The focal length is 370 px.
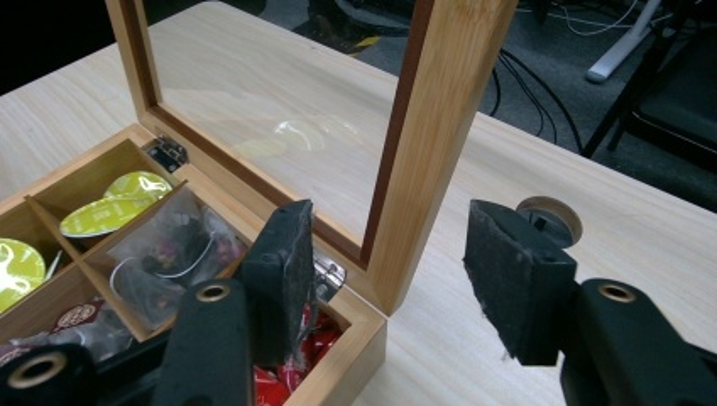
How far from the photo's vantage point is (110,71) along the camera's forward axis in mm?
439

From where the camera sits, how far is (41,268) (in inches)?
8.57

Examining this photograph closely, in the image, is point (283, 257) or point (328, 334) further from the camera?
point (328, 334)

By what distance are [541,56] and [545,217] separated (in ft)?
4.91

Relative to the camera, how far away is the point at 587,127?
1.26 m

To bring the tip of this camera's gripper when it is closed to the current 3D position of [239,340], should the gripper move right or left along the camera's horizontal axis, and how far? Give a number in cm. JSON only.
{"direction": "left", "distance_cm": 2.7}

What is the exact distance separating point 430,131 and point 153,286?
0.562 ft

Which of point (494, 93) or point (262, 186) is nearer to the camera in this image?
point (262, 186)

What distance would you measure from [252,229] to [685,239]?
313 mm

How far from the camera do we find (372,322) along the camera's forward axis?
17.1cm

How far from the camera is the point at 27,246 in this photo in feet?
0.73

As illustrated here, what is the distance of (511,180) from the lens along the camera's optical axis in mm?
316

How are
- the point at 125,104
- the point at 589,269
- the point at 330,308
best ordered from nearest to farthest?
the point at 330,308 → the point at 589,269 → the point at 125,104

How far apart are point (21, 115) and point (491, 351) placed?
513 millimetres

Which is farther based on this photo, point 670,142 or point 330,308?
point 670,142

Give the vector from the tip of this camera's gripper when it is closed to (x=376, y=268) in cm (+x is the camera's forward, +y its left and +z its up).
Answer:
(5.1, 0.1, -2.3)

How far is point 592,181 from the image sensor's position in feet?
1.02

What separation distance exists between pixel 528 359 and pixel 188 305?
6.7cm

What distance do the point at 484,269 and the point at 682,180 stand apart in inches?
54.41

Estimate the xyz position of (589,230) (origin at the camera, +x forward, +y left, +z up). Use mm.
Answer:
(282, -179, -22)

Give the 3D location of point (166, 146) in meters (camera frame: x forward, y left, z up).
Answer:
(0.248, 0.130, 0.038)

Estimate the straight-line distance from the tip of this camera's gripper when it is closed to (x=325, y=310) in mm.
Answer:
90

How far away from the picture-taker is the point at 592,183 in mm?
310

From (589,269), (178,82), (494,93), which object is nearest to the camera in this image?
(178,82)

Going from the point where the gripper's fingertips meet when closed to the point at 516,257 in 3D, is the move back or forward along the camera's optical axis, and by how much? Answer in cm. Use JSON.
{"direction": "back", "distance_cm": 3.6}

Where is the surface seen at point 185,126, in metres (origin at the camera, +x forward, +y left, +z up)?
(0.234, 0.111, 0.049)

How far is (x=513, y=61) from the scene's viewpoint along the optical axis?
149.3cm
